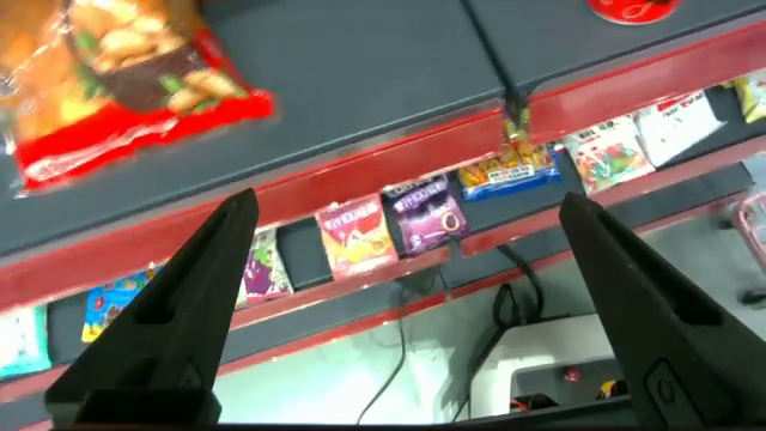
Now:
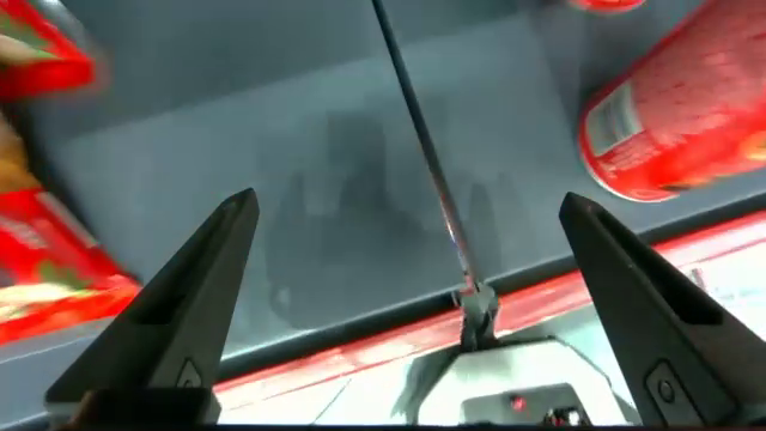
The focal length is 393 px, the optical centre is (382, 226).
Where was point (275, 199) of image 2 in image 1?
[362, 44]
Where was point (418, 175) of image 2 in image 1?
[465, 23]
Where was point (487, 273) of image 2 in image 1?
[521, 80]
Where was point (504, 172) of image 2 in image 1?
[529, 16]
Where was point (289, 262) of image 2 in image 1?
[374, 81]
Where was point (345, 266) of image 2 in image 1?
[414, 81]
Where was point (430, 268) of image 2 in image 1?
[477, 79]
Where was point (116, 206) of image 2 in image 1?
[253, 55]
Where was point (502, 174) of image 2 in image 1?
[528, 17]
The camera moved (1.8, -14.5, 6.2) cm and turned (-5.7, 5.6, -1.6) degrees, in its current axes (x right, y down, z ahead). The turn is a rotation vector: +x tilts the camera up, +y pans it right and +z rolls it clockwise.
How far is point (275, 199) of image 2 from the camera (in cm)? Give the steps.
Match in image 1: (362, 44)
Lens distortion: small
Without the rotation = (362, 44) rotated by (5.7, -5.6, 1.6) degrees = (327, -9)
Disparity in y = -9 - 199 = -208 px
Pixels from centre = -9 - 226 = -235 px
Depth = (focal length × move down - pixels from centre × move ahead) / disparity = (393 × (-14.5) - (-235) × 6.2) / (-208) = (-5698.5 - (-1457)) / (-208) = -4241.5 / (-208) = 20.4 cm
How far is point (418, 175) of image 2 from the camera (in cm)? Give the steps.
Match in image 1: (465, 23)
Lens distortion: small
Without the rotation = (465, 23) rotated by (5.7, -5.6, 1.6) degrees = (436, -23)
Disparity in y = -23 - 175 = -198 px
Pixels from centre = -23 - 226 = -249 px
Depth = (focal length × move down - pixels from centre × move ahead) / disparity = (393 × (-14.5) - (-249) × 6.2) / (-198) = (-5698.5 - (-1543.8)) / (-198) = -4154.7 / (-198) = 21.0 cm
